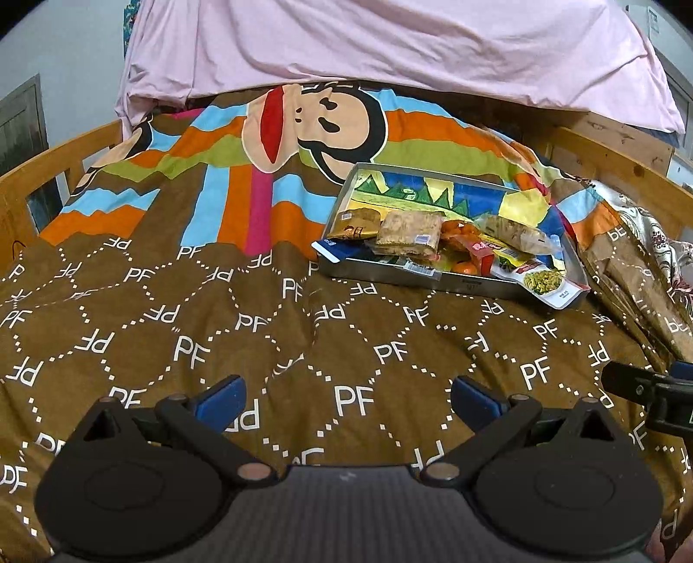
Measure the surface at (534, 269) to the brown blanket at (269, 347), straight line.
Around 0.316 metres
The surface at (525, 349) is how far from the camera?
Around 0.278 metres
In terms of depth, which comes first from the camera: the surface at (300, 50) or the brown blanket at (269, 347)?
The brown blanket at (269, 347)
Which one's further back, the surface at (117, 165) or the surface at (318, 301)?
The surface at (117, 165)
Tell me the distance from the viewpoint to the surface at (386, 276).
Around 0.373 metres
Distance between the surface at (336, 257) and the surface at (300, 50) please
Around 0.594 metres
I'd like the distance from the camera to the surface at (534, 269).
Around 0.347 metres
